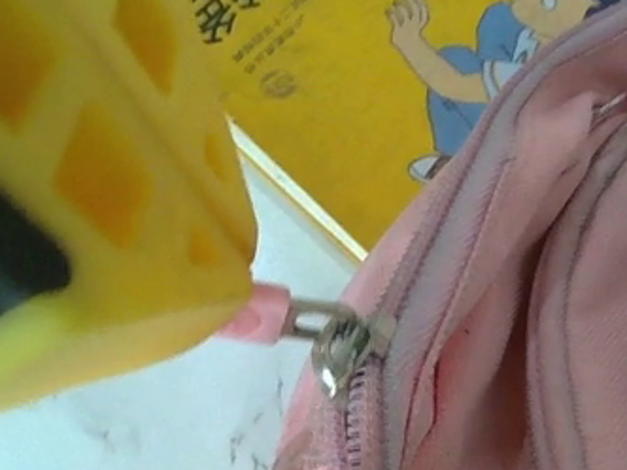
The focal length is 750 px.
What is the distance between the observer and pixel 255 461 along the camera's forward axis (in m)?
0.177

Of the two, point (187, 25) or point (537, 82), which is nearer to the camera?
point (187, 25)

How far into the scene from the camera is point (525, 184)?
0.127 m

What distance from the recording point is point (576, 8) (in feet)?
0.702

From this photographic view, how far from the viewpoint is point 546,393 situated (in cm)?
12.1

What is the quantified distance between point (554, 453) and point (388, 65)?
0.408 feet

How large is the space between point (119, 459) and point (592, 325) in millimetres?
117

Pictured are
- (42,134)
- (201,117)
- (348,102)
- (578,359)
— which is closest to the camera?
(42,134)

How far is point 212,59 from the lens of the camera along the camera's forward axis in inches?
8.36

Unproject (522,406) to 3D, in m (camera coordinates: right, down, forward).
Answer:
(0.037, 0.031, 0.128)

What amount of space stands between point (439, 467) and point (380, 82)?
11.8cm

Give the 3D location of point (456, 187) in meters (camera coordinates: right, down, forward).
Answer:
(0.022, -0.007, 0.113)

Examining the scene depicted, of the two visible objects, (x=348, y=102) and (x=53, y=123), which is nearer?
(x=53, y=123)

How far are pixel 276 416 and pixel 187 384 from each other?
24 millimetres

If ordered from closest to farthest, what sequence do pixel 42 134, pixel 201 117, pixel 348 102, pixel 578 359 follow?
pixel 42 134 → pixel 201 117 → pixel 578 359 → pixel 348 102

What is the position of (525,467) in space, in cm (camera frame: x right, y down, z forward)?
(3.7, 4.0, 12.3)

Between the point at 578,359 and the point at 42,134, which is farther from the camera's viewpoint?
the point at 578,359

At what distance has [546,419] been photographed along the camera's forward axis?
119mm

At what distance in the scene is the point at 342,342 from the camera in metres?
0.099

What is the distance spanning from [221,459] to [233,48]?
0.112m

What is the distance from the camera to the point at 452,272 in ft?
0.344

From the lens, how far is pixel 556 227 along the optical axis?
13.8 centimetres

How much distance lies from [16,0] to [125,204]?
17 mm
